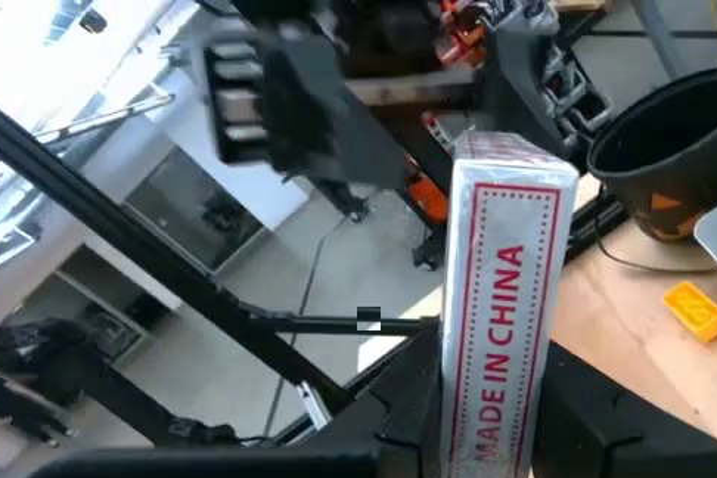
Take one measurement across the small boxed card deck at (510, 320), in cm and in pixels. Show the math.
Physical size ≈ 1.8 cm
Opposite edges: (441, 315), (551, 324)
Size in pixels = √((551 − 441)² + (324 − 315)²) = 110 px
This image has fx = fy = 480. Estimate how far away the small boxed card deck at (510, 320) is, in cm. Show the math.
Depth = focal length × physical size / size in pixels = 480 × 1.8 / 110 = 7.9 cm
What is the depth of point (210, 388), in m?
3.892
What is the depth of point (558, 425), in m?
0.073
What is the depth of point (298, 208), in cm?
538.3
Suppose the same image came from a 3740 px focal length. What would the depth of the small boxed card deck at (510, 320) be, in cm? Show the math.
Depth = focal length × physical size / size in pixels = 3740 × 1.8 / 110 = 61.2 cm
